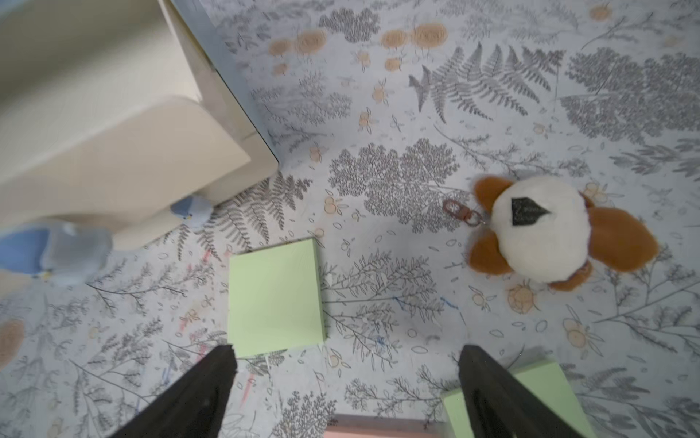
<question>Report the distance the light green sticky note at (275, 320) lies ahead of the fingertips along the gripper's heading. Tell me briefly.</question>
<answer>About 8 centimetres, forward only.</answer>
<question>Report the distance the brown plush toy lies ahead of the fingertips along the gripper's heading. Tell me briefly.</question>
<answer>About 8 centimetres, forward only.</answer>
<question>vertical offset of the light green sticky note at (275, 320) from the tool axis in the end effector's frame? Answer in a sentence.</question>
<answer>The gripper should go 7 centimetres down.</answer>
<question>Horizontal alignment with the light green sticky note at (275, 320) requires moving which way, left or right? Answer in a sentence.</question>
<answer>Pretty sure it's left.</answer>
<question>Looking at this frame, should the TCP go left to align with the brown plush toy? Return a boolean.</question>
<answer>False</answer>
